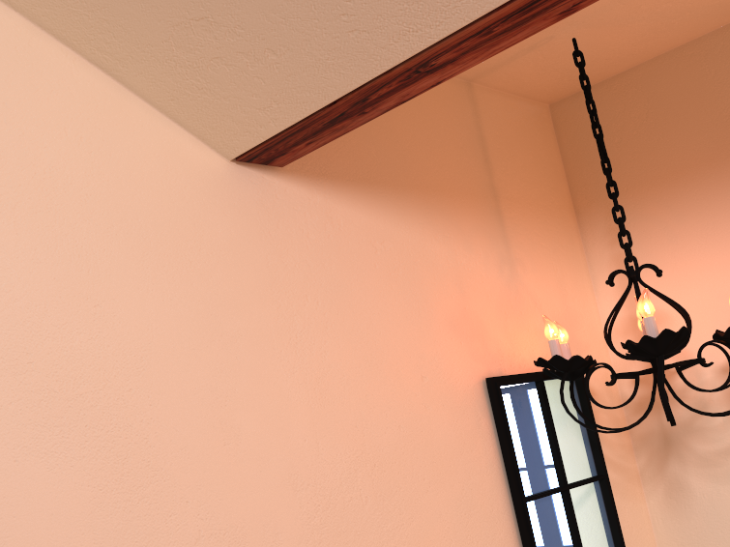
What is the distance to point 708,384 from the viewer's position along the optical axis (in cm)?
243

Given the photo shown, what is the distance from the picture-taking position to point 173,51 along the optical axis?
1565 mm

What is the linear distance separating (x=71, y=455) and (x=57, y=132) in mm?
571

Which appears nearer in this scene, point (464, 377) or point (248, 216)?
point (248, 216)

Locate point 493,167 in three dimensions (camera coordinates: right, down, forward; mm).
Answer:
(371, -304, 2497)

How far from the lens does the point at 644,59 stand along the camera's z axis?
2.60 meters

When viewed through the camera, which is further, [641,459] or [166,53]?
[641,459]

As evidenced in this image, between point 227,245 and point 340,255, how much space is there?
1.02ft

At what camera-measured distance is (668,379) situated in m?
2.51

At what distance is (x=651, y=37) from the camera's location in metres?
2.45

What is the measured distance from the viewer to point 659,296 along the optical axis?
2121mm

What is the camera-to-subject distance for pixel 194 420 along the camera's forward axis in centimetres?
155

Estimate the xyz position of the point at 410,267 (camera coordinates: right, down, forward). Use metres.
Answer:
(0.11, -0.01, 2.10)

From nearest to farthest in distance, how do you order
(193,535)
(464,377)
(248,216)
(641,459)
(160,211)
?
1. (193,535)
2. (160,211)
3. (248,216)
4. (464,377)
5. (641,459)

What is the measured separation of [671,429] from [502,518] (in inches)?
28.6

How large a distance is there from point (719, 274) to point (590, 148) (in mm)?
581

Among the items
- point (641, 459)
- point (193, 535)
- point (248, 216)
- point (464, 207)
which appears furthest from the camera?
point (641, 459)

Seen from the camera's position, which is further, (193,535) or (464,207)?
(464,207)

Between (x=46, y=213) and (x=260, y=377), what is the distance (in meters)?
0.50

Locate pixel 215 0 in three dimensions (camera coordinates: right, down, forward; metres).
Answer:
(-0.25, -0.45, 1.45)

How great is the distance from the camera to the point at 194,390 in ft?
5.13

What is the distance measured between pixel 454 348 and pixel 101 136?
3.24ft

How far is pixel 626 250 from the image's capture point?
84.9 inches
